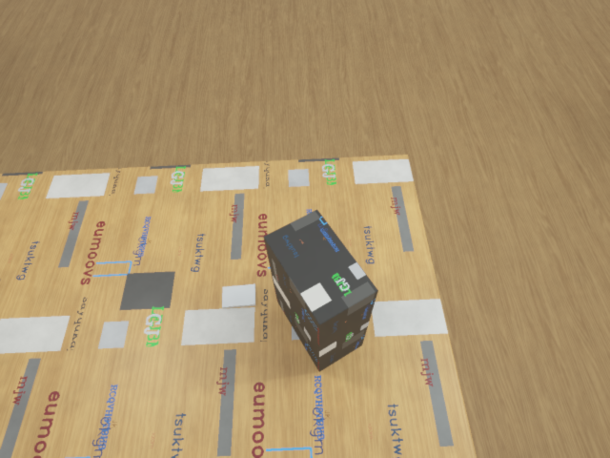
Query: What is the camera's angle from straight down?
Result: 33°.
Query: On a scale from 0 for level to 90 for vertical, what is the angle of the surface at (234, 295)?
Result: 0°.
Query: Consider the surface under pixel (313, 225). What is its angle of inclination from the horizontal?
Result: 0°.
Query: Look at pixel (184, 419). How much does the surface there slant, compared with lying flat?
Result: 0°.
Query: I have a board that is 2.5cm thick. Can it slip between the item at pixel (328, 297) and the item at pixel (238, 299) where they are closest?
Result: Yes.
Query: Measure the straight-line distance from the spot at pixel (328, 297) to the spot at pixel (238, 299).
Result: 27.1cm.
